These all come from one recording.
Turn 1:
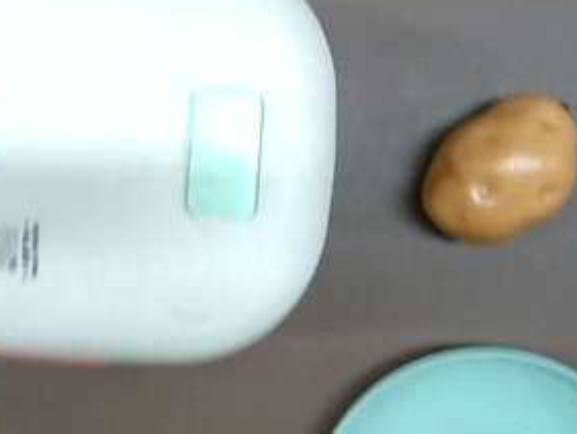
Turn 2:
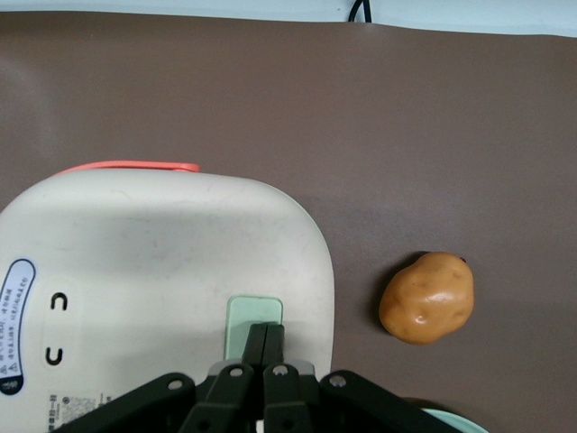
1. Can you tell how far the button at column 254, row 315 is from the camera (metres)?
From the lens, the button at column 254, row 315 is about 0.160 m away.
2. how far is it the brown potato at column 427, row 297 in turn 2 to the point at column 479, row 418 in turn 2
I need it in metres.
A string stretched from the brown potato at column 427, row 297 in turn 2 to the point at column 479, row 418 in turn 2 would measure 0.152 m.
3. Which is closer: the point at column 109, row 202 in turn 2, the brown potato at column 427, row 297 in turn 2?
When the point at column 109, row 202 in turn 2 and the brown potato at column 427, row 297 in turn 2 are compared by distance to the camera, the closer is the point at column 109, row 202 in turn 2.
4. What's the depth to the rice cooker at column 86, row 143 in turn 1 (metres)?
The rice cooker at column 86, row 143 in turn 1 is at a depth of 0.277 m.
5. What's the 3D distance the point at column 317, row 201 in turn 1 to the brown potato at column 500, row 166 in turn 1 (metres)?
From the point at column 317, row 201 in turn 1 to the brown potato at column 500, row 166 in turn 1 it is 0.150 m.
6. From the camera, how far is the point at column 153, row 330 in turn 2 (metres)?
Looking through the camera, the point at column 153, row 330 in turn 2 is about 0.161 m away.
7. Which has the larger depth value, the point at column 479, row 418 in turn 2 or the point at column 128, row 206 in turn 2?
Of the point at column 479, row 418 in turn 2 and the point at column 128, row 206 in turn 2, the one farther from the camera is the point at column 479, row 418 in turn 2.
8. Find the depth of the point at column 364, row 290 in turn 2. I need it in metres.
The depth of the point at column 364, row 290 in turn 2 is 0.344 m.
